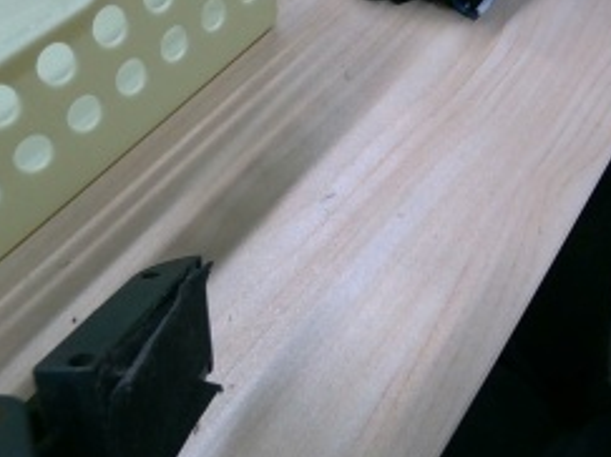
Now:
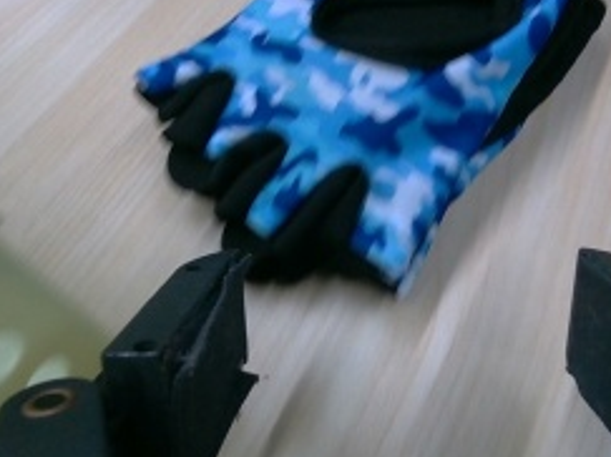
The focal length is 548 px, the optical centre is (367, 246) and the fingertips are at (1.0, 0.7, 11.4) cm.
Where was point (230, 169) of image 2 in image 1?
out of view
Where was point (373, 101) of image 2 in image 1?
out of view
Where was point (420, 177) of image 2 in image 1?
out of view
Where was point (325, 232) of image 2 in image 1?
out of view
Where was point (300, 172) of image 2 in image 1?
out of view
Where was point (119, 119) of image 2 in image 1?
out of view
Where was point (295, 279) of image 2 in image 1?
[403, 2]
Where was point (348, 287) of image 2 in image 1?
[437, 12]
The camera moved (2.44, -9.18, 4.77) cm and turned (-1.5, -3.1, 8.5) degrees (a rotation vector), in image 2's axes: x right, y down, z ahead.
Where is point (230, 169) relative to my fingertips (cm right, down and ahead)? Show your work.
In image 1: out of view, so can't triangulate
Estimated depth ≈ 14.0 cm
Right of the camera = (x − centre x) × depth / focal length = (230 − 367) × 14.0 / 548 = -3.5 cm
Down from the camera = (y − centre y) × depth / focal length = (169 − 246) × 14.0 / 548 = -2.0 cm
Offset = (right, down, depth) − fingertips = (-3.5, -2.0, 14.0) − (1.0, 0.7, 11.4) = (-4.5, -2.7, 2.6) cm
Would closing now pinch that exact spot? no
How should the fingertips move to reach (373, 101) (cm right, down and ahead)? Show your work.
In image 1: out of view, so can't triangulate
Estimated depth ≈ 13.3 cm
Right of the camera = (x − centre x) × depth / focal length = (373 − 367) × 13.3 / 548 = 0.1 cm
Down from the camera = (y − centre y) × depth / focal length = (101 − 246) × 13.3 / 548 = -3.5 cm
Offset = (right, down, depth) − fingertips = (0.1, -3.5, 13.3) − (1.0, 0.7, 11.4) = (-0.9, -4.2, 1.9) cm
Would closing now pinch that exact spot? no
